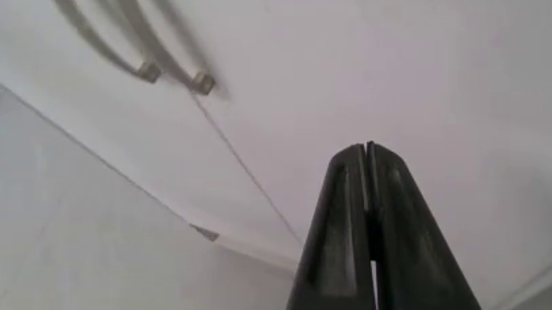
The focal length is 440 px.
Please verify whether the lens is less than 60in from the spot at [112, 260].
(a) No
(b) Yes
(b)
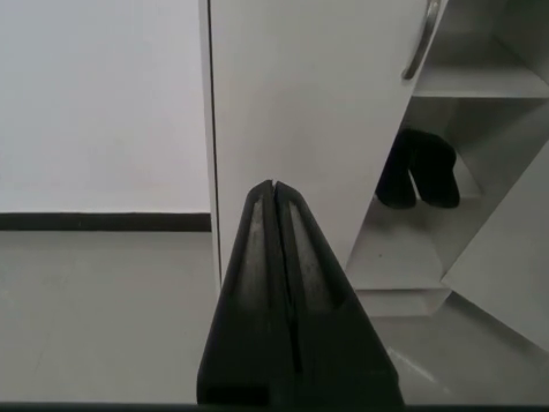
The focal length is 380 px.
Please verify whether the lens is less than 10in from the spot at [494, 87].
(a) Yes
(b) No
(b)
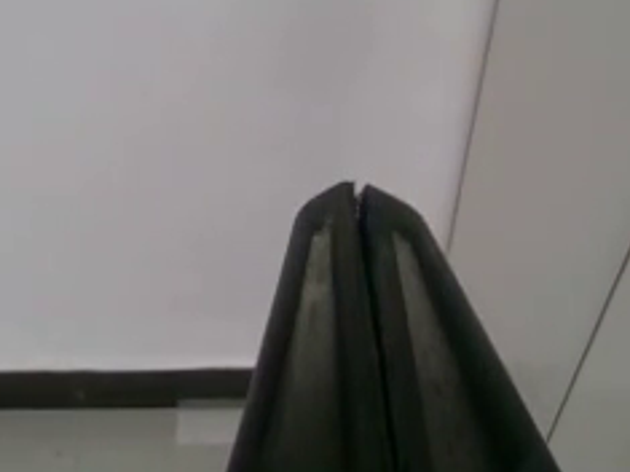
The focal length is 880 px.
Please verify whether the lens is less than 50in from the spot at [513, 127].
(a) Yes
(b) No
(a)
